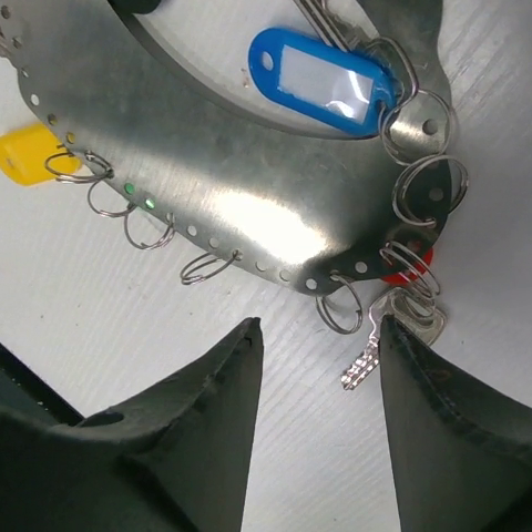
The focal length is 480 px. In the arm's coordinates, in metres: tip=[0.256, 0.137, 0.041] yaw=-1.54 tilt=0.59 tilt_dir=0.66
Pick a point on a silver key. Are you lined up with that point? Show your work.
Silver key: pixel (394, 304)
Where the gripper would land: (347, 292)
Gap right in the image ~ 0.017 m
Gap up in the image ~ -0.002 m
Image right, in the arm's axes = (cos(yaw), sin(yaw)) = (cos(-1.54), sin(-1.54)) = (0.031, -1.000)
Image up, in the arm's axes = (-sin(yaw), cos(yaw)) = (1.000, 0.031)
Move = gap right * image right + gap up * image up = 0.017 * (0.031, -1.000) + (-0.002) * (1.000, 0.031) = (-0.001, -0.017) m
Goal = tip + move = (0.256, 0.137) + (-0.001, -0.017) = (0.255, 0.120) m
Distance to move = sqrt((-0.001)**2 + (-0.017)**2) = 0.017 m
Lined up (within 0.02 m)? 0.017 < 0.02, so yes
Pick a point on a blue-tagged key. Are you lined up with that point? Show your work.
Blue-tagged key: pixel (325, 82)
Where the gripper would land: (347, 292)
Gap right in the image ~ -0.007 m
Gap up in the image ~ 0.070 m
Image right, in the arm's axes = (cos(yaw), sin(yaw)) = (cos(-1.54), sin(-1.54)) = (0.031, -1.000)
Image up, in the arm's axes = (-sin(yaw), cos(yaw)) = (1.000, 0.031)
Move = gap right * image right + gap up * image up = -0.007 * (0.031, -1.000) + 0.070 * (1.000, 0.031) = (0.070, 0.009) m
Goal = tip + move = (0.256, 0.137) + (0.070, 0.009) = (0.326, 0.146) m
Distance to move = sqrt(0.070**2 + 0.009**2) = 0.071 m
Lined up (within 0.02 m)? 0.071 >= 0.02, so no
